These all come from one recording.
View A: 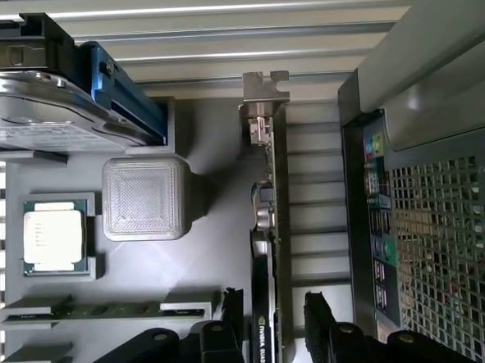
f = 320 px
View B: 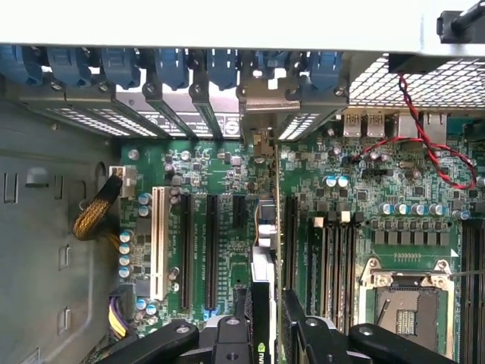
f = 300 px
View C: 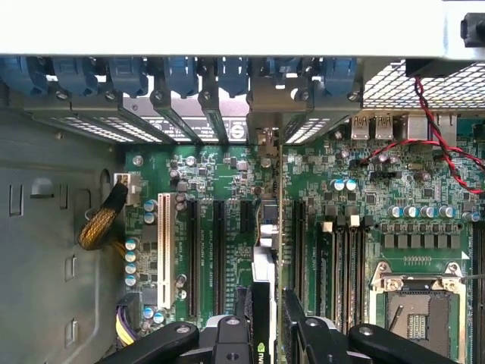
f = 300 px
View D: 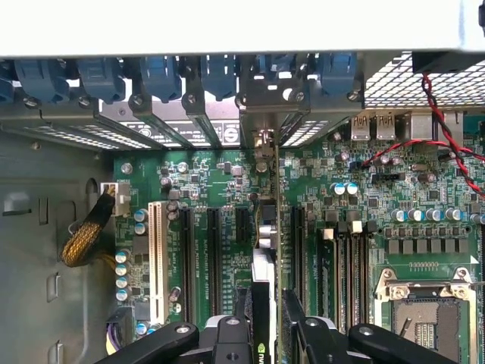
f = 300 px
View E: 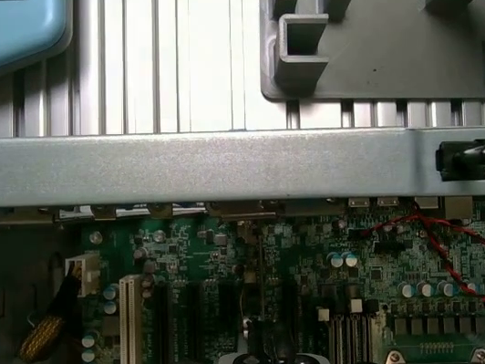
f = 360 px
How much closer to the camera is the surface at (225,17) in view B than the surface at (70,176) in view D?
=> 94 millimeters
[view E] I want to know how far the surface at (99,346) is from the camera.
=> 226 millimeters
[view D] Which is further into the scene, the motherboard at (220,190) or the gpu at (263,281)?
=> the motherboard
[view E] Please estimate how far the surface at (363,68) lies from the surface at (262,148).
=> 205 millimeters
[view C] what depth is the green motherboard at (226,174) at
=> 235 millimeters
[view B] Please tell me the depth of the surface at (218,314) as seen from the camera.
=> 237 millimeters
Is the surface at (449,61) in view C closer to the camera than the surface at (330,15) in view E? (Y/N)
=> Y
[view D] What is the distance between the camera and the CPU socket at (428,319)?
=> 220 millimeters
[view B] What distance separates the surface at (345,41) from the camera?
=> 87 millimeters
